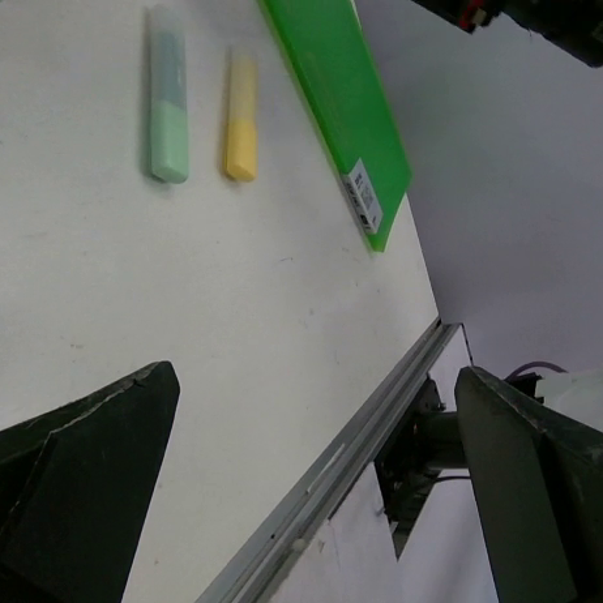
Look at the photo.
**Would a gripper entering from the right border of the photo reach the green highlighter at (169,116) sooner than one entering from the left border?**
No

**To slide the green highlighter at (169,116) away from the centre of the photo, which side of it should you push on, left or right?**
Right

